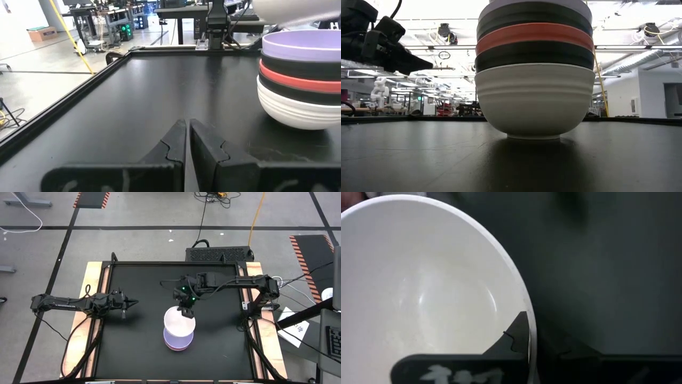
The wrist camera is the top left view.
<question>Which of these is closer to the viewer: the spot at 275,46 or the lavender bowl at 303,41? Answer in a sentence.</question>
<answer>Weighing the spot at 275,46 against the lavender bowl at 303,41 for camera distance, the nearer is the spot at 275,46.</answer>
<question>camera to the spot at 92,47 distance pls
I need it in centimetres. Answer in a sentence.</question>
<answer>The estimated depth of the spot at 92,47 from the camera is 429.5 cm.</answer>
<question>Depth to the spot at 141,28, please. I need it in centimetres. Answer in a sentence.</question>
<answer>The spot at 141,28 has a depth from the camera of 596.2 cm.</answer>
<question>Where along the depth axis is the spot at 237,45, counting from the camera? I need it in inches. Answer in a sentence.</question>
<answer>In camera coordinates, the spot at 237,45 has a depth of 27.3 in.</answer>
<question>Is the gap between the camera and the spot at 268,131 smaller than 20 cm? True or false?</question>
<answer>false</answer>
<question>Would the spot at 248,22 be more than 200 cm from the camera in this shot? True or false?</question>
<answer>false</answer>
